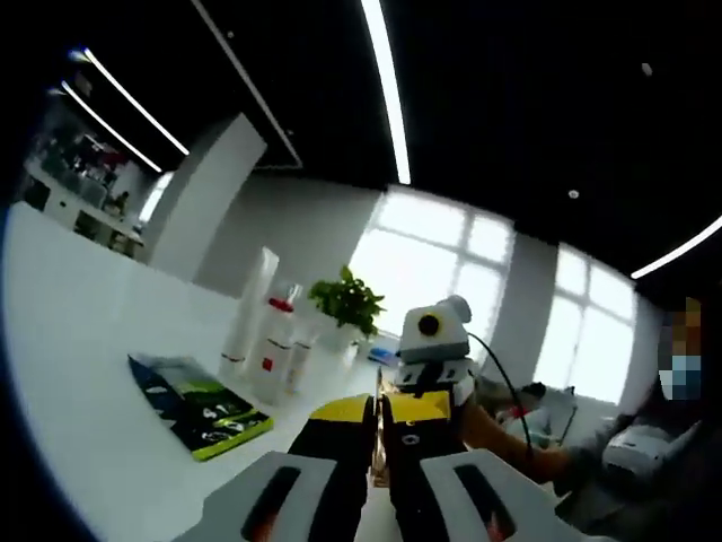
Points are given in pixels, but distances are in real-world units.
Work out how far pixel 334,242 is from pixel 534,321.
2.46 m.
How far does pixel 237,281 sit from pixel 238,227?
0.82 m.
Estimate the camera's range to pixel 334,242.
2.73 m.
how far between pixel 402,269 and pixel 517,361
1.63 m.
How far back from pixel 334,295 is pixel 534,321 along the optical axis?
1.11 m.
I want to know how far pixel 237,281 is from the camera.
2.73 m.
